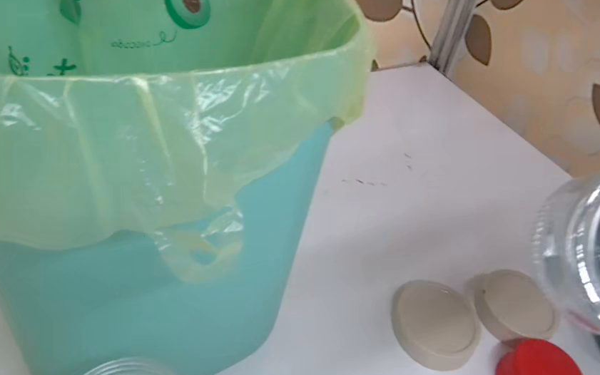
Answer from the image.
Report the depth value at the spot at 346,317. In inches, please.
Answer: 17.0 inches
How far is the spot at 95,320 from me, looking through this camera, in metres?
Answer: 0.260 metres
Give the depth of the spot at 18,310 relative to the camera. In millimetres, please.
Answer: 250 millimetres
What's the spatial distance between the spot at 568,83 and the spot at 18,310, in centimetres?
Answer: 76.8 centimetres
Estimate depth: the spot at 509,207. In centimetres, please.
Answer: 59.0 centimetres
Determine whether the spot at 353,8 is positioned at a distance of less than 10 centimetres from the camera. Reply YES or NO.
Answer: NO
